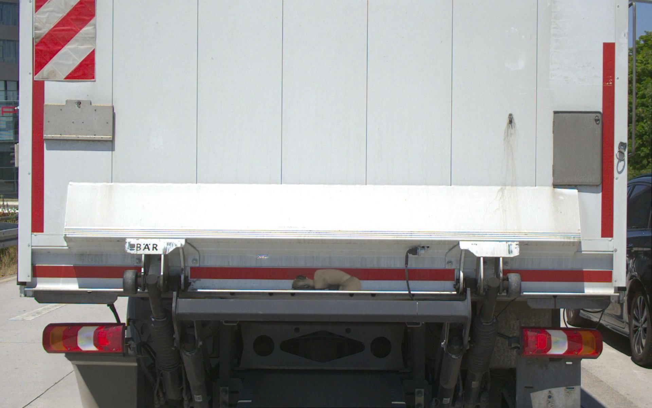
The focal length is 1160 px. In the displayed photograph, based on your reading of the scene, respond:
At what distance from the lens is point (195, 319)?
708 cm

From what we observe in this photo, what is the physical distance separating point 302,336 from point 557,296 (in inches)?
45.6

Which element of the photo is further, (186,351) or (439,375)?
(186,351)

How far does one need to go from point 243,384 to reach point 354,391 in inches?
20.0

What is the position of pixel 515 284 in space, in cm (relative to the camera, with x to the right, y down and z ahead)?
(79, 34, 478)

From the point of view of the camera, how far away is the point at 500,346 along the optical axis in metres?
5.94

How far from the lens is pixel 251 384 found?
5356mm

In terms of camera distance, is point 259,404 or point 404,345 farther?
point 404,345

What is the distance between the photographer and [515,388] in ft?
17.5

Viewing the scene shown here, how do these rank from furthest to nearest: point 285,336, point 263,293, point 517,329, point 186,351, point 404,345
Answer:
point 186,351 → point 404,345 → point 517,329 → point 285,336 → point 263,293

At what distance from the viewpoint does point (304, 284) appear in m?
5.00

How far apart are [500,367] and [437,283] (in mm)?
1378

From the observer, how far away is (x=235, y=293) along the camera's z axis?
16.4 ft

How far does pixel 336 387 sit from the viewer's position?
5.34 m

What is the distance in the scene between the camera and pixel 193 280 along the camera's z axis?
4.77 m

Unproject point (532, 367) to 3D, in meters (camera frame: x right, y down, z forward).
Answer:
(1.06, 0.84, 5.88)

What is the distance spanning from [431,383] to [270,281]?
1048 mm

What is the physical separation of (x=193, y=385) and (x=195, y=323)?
2.11 metres

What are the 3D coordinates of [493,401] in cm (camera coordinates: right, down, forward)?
(72, 85, 494)

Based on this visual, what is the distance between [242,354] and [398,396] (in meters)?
0.75

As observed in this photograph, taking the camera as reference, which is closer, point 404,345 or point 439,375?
point 439,375

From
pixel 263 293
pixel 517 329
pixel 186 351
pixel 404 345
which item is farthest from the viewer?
pixel 186 351

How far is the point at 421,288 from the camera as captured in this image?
4.79m
